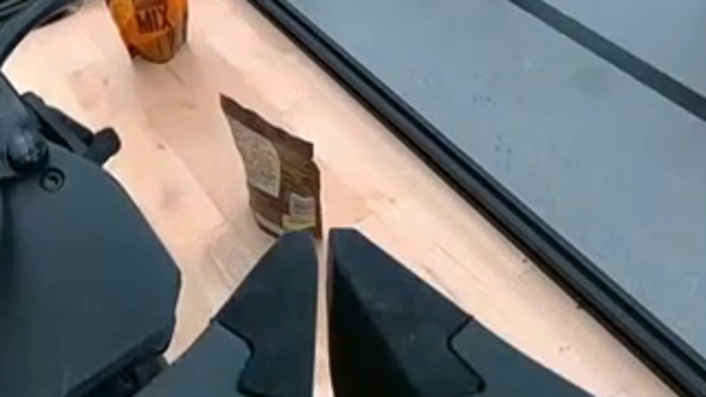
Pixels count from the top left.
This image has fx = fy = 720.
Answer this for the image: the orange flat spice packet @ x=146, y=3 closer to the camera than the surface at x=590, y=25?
yes
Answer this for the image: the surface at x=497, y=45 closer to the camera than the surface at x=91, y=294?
no
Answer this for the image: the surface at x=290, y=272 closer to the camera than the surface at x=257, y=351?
no
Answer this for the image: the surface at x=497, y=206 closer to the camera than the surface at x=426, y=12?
yes
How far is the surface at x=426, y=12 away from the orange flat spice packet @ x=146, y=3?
roughly 155.8 cm
